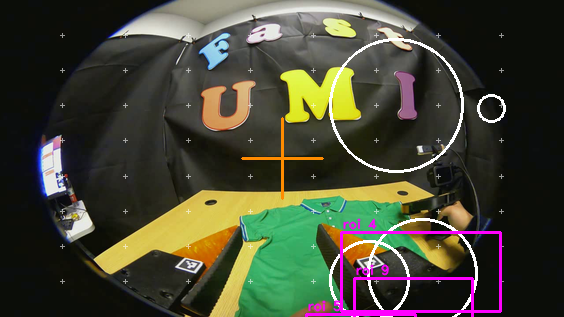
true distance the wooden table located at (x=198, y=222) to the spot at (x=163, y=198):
53.2 cm.
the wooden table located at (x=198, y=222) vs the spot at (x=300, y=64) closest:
The wooden table located at (x=198, y=222).
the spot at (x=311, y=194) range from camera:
60.8 cm.
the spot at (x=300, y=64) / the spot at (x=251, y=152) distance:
56.5 cm.
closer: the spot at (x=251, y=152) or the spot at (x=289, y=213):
The spot at (x=289, y=213).
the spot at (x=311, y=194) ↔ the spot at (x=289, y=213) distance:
20.3 cm.
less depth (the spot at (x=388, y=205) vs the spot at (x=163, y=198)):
The spot at (x=388, y=205).
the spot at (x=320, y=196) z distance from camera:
58.8 cm.
